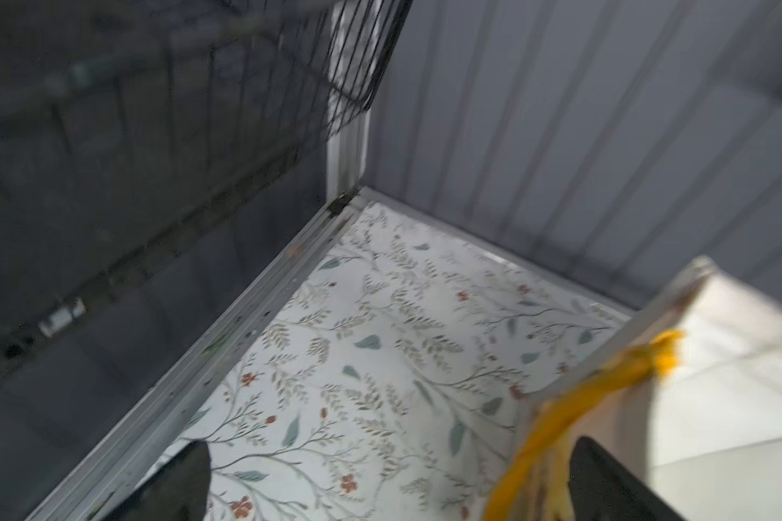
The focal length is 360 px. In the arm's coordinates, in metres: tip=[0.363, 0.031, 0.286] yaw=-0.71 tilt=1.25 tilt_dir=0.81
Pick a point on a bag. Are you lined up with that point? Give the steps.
Bag: pixel (766, 422)
Where the gripper would land if lowered vertically: below the picture
Gap right in the picture ~ 0.274 m
Gap up in the picture ~ 0.062 m
Picture right, in the arm's axes = (cos(yaw), sin(yaw)) = (cos(-0.71), sin(-0.71)) = (0.758, -0.652)
Picture up, in the arm's axes = (-sin(yaw), cos(yaw)) = (0.652, 0.758)
Move = gap right * picture right + gap up * picture up = 0.274 * (0.758, -0.652) + 0.062 * (0.652, 0.758) = (0.248, -0.132) m
New position = tip + move = (0.363, 0.031) + (0.248, -0.132) = (0.611, -0.101) m
Length of the move = sqrt(0.248**2 + (-0.132)**2) = 0.281 m
Lined up (within 0.02 m)? 0.281 >= 0.02, so no
